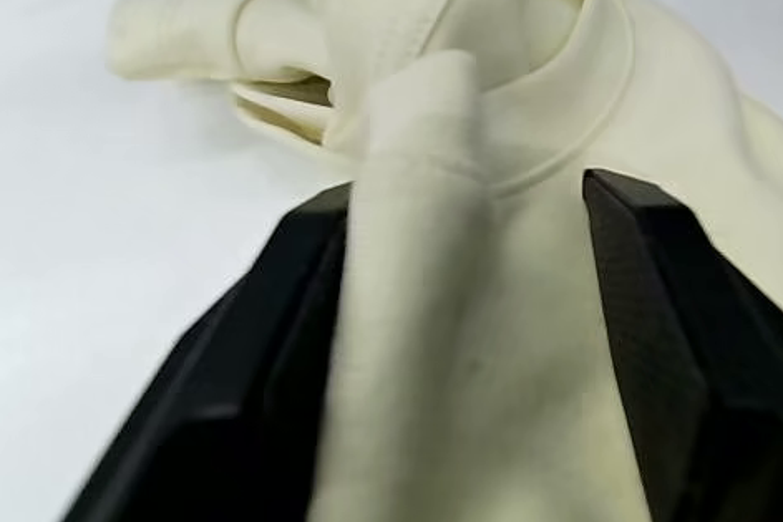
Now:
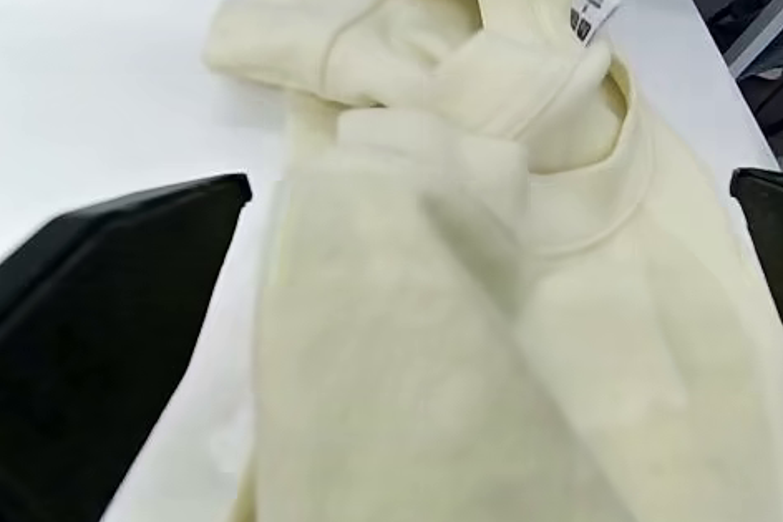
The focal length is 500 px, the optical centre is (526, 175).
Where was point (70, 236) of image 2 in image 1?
on the gripper
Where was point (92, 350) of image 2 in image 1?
on the gripper
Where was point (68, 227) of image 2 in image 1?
on the gripper
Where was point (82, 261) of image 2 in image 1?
on the gripper
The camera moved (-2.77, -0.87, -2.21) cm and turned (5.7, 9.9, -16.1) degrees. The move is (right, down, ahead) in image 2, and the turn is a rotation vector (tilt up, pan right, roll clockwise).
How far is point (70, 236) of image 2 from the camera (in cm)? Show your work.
Match in image 1: it moves with the camera, so can't triangulate
Estimated depth ≈ 6.2 cm
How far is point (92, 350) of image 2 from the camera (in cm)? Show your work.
Match in image 1: it moves with the camera, so can't triangulate
Estimated depth ≈ 6.2 cm
